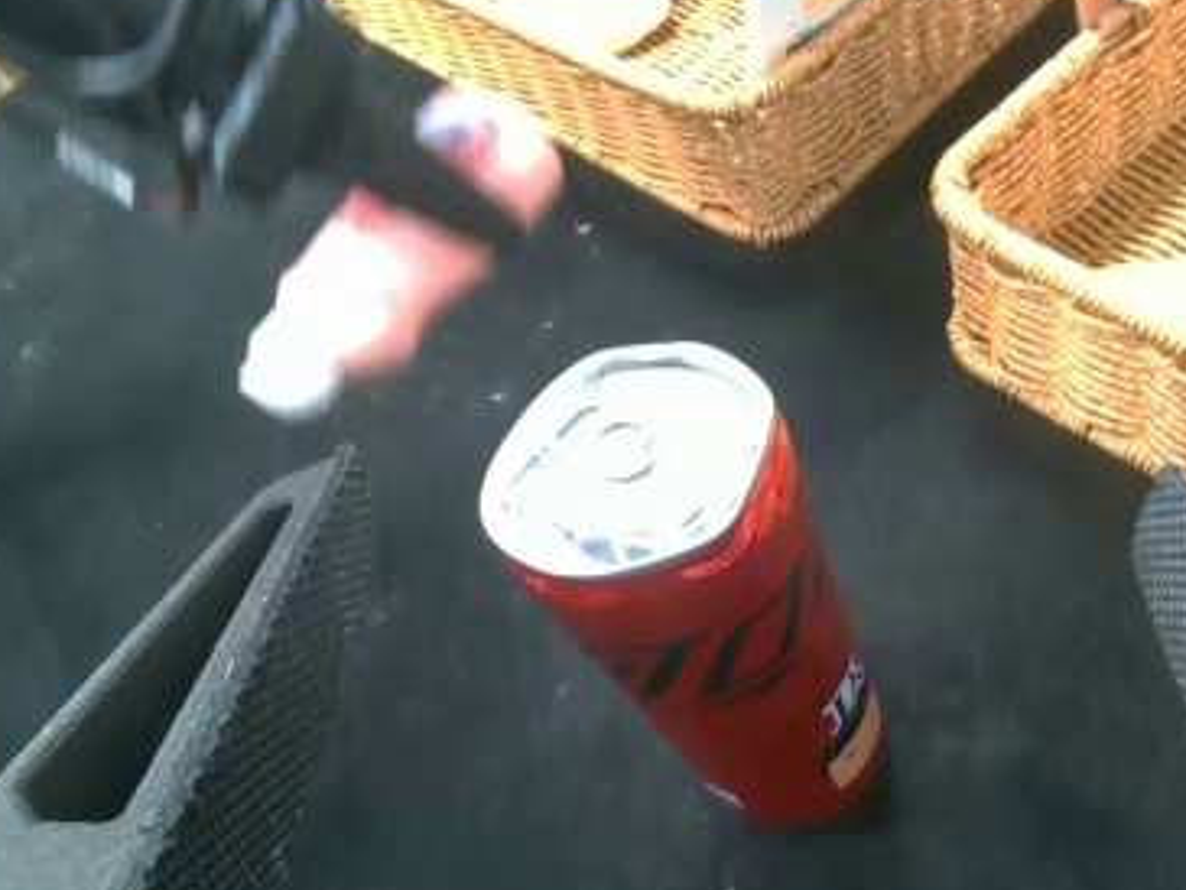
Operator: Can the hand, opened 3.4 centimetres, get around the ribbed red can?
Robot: No.
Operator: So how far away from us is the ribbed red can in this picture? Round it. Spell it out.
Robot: Nineteen centimetres.
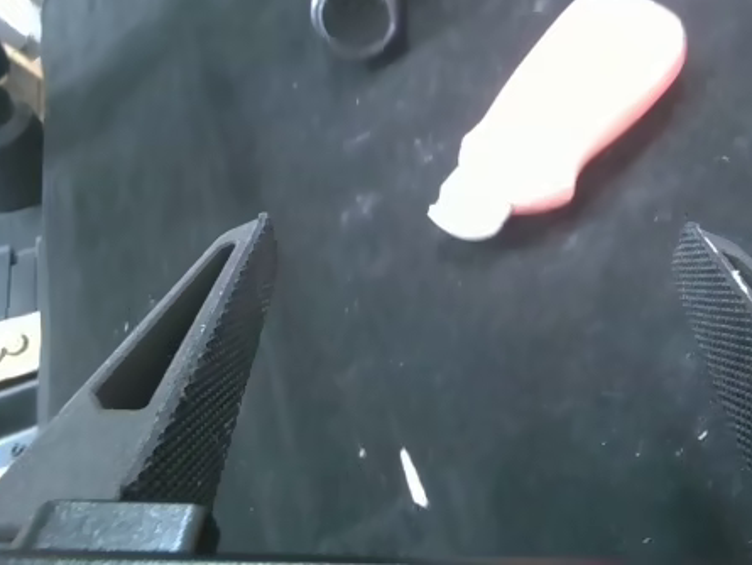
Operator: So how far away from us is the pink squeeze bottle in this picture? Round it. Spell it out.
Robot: Twenty-two centimetres.
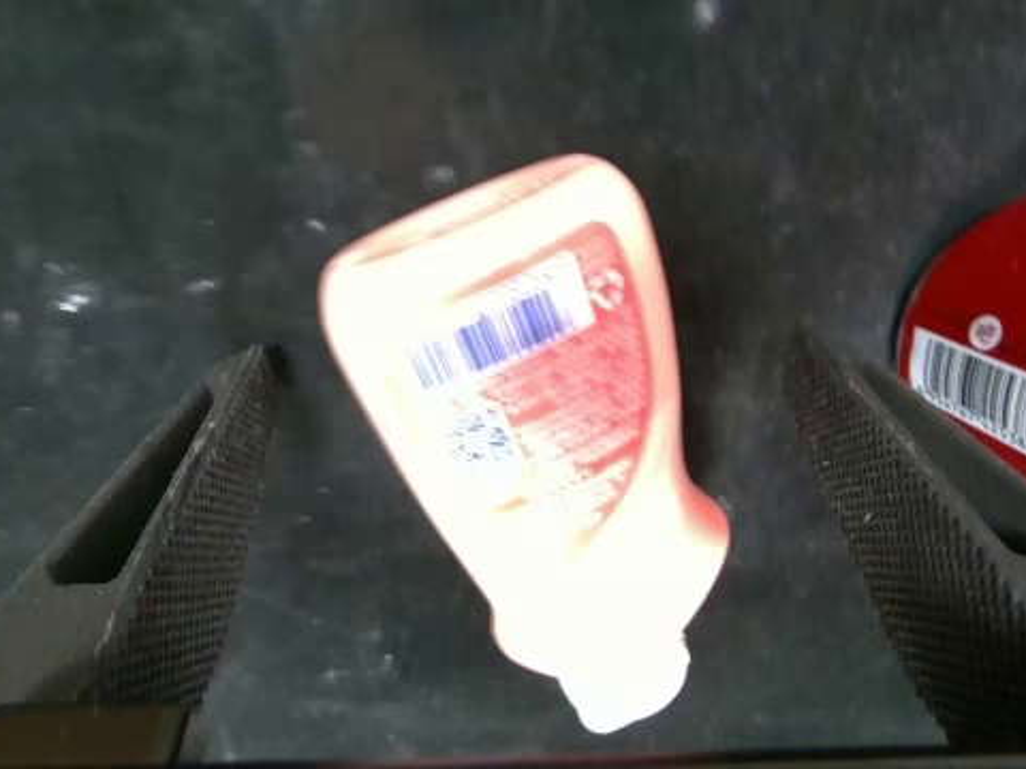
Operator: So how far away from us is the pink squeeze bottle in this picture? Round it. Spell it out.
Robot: Twelve centimetres.
